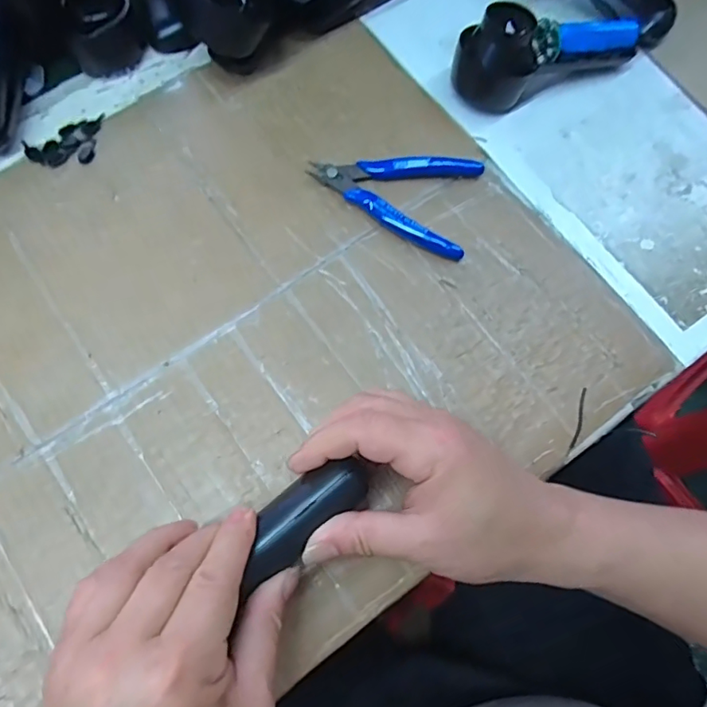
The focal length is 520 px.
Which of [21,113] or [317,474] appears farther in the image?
[21,113]

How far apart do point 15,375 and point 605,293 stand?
0.394 meters

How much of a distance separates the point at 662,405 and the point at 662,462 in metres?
0.122

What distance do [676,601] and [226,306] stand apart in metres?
0.308

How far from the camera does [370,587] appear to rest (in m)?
0.296

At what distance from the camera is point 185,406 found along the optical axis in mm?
325

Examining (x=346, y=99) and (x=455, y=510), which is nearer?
(x=455, y=510)

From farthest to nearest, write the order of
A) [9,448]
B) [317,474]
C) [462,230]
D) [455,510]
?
[462,230] → [9,448] → [317,474] → [455,510]

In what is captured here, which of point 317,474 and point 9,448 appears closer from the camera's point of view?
point 317,474

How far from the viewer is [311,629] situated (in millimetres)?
291

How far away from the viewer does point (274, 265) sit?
0.358m

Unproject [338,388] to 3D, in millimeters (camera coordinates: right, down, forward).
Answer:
(-10, 22, 334)

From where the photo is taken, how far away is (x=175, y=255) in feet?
1.166

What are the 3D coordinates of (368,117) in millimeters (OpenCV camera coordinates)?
(11, -181, 398)

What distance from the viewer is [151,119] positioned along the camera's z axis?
39.1cm

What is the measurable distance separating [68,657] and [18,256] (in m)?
0.265

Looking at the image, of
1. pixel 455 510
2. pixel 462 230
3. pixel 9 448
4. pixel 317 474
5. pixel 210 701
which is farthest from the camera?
pixel 462 230

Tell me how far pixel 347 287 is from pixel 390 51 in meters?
0.213

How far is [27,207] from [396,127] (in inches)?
10.71

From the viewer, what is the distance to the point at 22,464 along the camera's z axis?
1.024ft

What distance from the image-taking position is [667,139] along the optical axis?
398mm

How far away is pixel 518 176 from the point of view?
387 millimetres

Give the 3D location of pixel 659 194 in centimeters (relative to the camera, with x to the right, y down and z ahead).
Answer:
(22.9, -11.9, 38.7)
